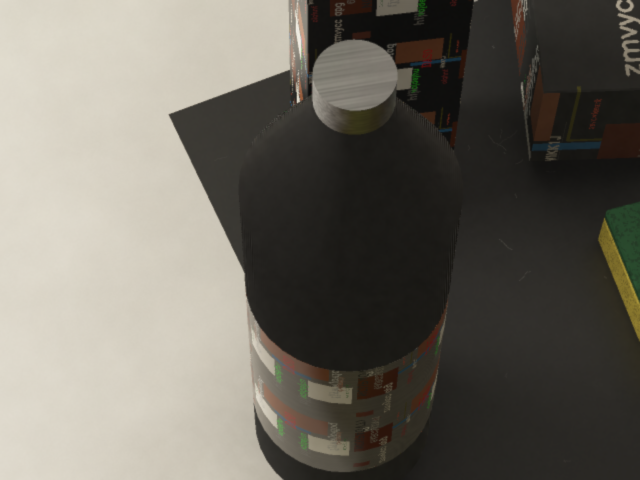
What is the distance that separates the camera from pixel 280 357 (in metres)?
0.764

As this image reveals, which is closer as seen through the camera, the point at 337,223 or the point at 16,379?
the point at 337,223

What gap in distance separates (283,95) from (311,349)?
0.291 meters

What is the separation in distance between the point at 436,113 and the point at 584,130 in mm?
111

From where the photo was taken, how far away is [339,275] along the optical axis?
26.82 inches

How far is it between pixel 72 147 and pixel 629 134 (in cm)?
30.2

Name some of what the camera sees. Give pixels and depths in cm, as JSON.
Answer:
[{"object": "bottle", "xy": [347, 272], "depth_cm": 68.0}]

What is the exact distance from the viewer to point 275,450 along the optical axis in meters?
0.868

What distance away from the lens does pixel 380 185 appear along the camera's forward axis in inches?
26.03

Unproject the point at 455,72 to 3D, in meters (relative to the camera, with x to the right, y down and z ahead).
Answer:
(0.064, -0.079, 0.853)

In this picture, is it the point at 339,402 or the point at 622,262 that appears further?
the point at 622,262

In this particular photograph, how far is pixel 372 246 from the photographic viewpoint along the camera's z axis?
67.4 cm

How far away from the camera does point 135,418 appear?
0.909 meters

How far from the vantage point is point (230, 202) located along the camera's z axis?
0.969m

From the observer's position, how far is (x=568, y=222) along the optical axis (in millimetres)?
964

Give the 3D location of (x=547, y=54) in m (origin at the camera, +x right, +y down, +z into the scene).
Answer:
(0.118, -0.096, 0.932)

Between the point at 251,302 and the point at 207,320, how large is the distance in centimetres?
18.3
